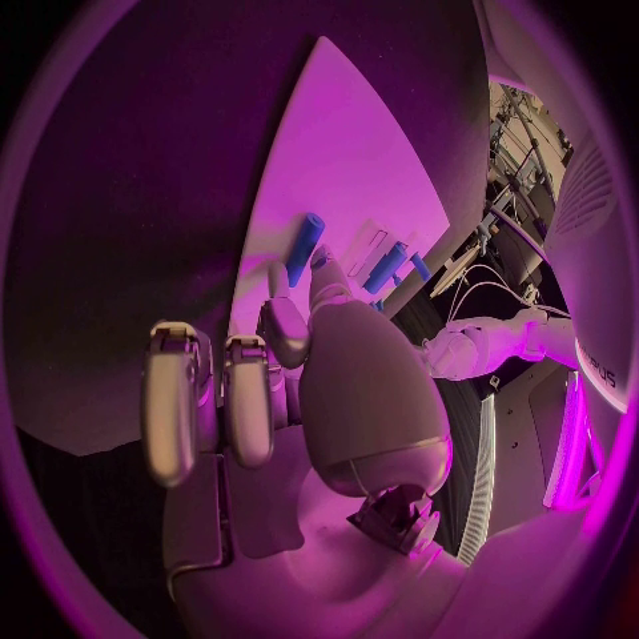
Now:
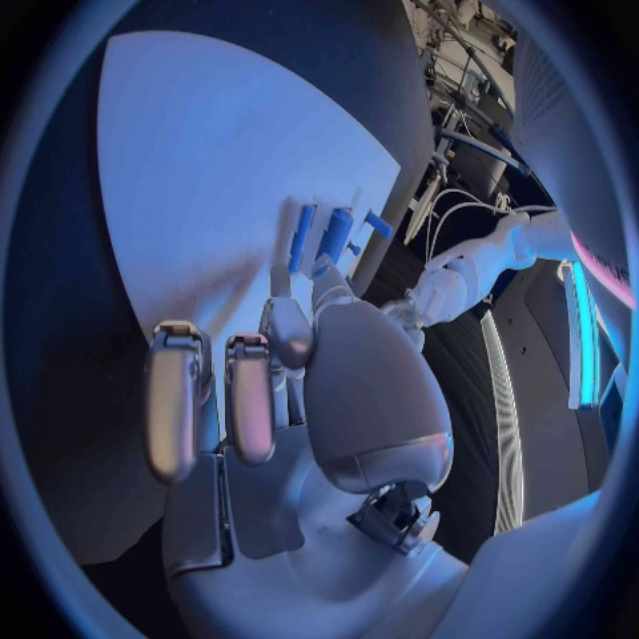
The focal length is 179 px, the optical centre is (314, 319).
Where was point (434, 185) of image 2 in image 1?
[472, 253]
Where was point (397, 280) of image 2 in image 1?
[415, 328]
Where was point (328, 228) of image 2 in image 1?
[388, 253]
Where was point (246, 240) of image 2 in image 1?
[334, 232]
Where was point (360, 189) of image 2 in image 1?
[414, 232]
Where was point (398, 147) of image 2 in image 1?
[452, 209]
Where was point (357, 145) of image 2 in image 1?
[424, 198]
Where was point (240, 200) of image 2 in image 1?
[344, 202]
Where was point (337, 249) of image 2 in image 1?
[388, 274]
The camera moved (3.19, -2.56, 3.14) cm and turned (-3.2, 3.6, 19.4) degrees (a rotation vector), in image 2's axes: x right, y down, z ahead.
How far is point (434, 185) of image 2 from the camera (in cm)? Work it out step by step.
In image 1: (472, 253)
Lens distortion: too large to triangulate
Depth by eye ≈ 112.5 cm
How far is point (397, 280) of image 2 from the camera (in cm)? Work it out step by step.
In image 1: (415, 328)
Lens distortion: too large to triangulate
Depth by eye ≈ 175.3 cm
